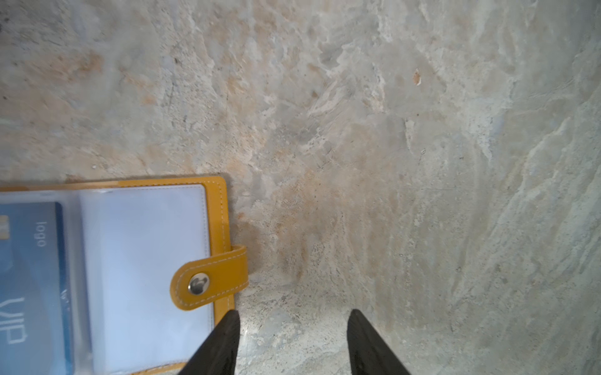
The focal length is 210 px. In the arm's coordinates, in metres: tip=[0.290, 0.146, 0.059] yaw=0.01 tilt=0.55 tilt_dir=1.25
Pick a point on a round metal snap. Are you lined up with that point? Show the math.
Round metal snap: pixel (199, 282)
Spot straight below the gripper: (273, 286)
Error right in the picture ≈ -0.040 m
Error up in the picture ≈ 0.015 m
Picture right, in the arm's axes = (cos(yaw), sin(yaw)) = (cos(0.01), sin(0.01)) = (1.000, 0.010)
Picture up, in the arm's axes = (-sin(yaw), cos(yaw)) = (-0.010, 1.000)
Move = error right * picture right + error up * picture up = -0.040 * (1.000, 0.010) + 0.015 * (-0.010, 1.000) = (-0.040, 0.015) m
New position = tip + move = (0.290, 0.146) + (-0.040, 0.015) = (0.250, 0.161) m
Distance to move = sqrt((-0.040)^2 + 0.015^2) = 0.043 m
Lined up (within 0.02 m)? 0.043 >= 0.02, so no
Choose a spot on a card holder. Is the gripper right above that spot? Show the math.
Card holder: pixel (151, 227)
Spot straight below the gripper: (273, 286)
Error right in the picture ≈ -0.072 m
Error up in the picture ≈ 0.039 m
Picture right, in the arm's axes = (cos(yaw), sin(yaw)) = (cos(0.01), sin(0.01)) = (1.000, 0.010)
Picture up, in the arm's axes = (-sin(yaw), cos(yaw)) = (-0.010, 1.000)
Move = error right * picture right + error up * picture up = -0.072 * (1.000, 0.010) + 0.039 * (-0.010, 1.000) = (-0.072, 0.038) m
New position = tip + move = (0.290, 0.146) + (-0.072, 0.038) = (0.218, 0.184) m
Distance to move = sqrt((-0.072)^2 + 0.038^2) = 0.081 m
Lined up (within 0.02 m)? 0.081 >= 0.02, so no
